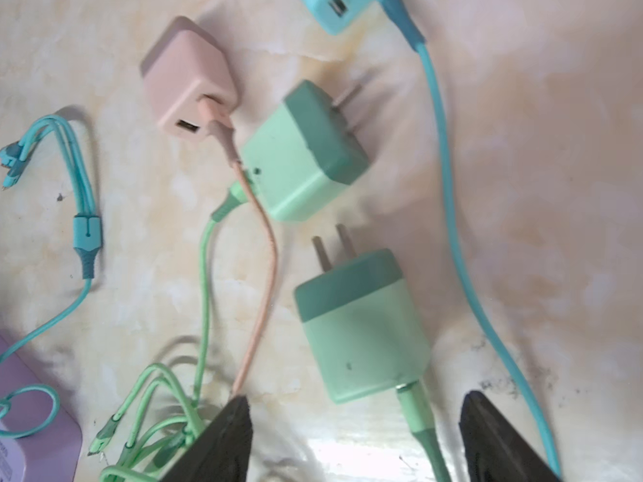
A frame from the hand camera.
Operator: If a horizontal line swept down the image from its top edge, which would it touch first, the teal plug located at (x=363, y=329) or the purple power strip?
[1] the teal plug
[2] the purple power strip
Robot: [1] the teal plug
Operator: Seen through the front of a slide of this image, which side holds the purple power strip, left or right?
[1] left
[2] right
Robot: [1] left
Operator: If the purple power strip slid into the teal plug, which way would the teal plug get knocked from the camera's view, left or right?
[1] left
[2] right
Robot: [2] right
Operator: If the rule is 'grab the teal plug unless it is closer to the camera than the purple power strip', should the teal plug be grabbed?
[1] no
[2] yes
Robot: [1] no
